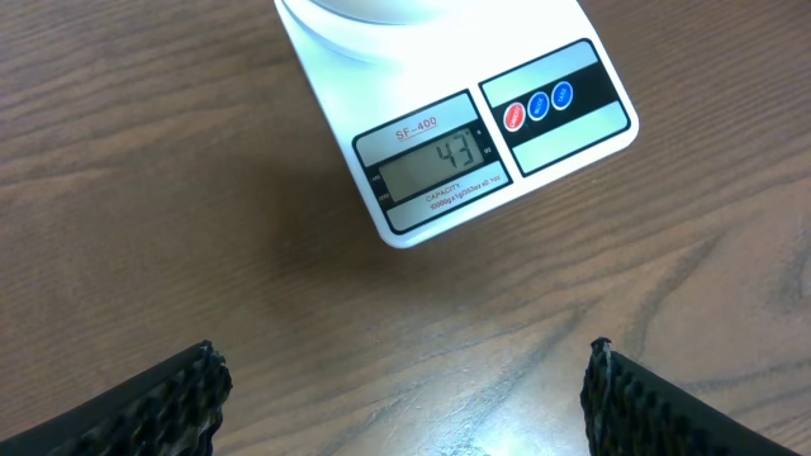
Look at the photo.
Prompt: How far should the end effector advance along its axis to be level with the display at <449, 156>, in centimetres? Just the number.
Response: 13.6

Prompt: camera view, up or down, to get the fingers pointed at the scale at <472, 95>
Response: up

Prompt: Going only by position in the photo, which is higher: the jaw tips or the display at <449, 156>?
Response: the display at <449, 156>

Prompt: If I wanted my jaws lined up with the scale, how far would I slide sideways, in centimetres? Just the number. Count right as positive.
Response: +3.3

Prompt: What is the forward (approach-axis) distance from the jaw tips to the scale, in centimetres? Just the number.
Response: 15.4

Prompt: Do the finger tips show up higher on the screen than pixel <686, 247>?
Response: no

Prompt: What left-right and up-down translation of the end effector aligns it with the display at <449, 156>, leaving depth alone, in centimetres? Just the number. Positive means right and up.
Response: +2.1, +1.2

